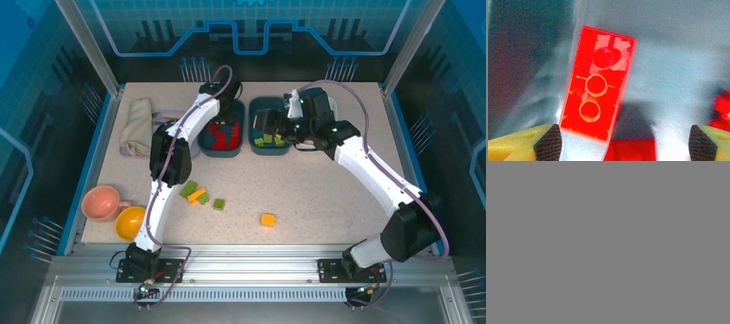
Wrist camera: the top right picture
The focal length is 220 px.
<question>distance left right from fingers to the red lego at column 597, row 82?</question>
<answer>Just about 1.6 cm to the left.</answer>
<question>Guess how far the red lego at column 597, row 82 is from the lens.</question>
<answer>The depth is 12.4 cm.</answer>
